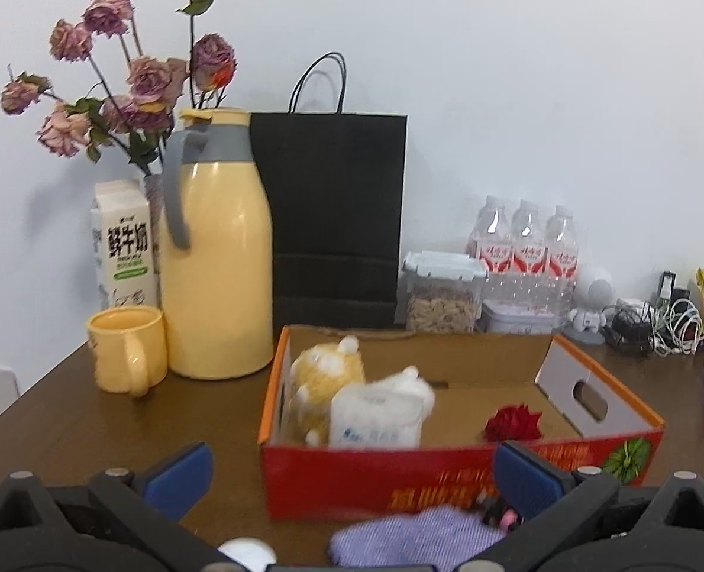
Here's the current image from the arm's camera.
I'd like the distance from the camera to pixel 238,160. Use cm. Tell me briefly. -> Pixel 238,160 is at a depth of 48.1 centimeters.
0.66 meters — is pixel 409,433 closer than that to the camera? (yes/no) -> yes
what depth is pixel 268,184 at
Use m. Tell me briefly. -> Seen from the camera, pixel 268,184 lies at a depth of 0.606 meters.
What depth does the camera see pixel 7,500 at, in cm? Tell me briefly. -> The z-distance from the camera to pixel 7,500 is 6.4 centimeters.
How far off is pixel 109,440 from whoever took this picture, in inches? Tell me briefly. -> Relative to the camera, pixel 109,440 sits at a depth of 14.1 inches.
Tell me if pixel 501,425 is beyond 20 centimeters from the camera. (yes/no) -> yes
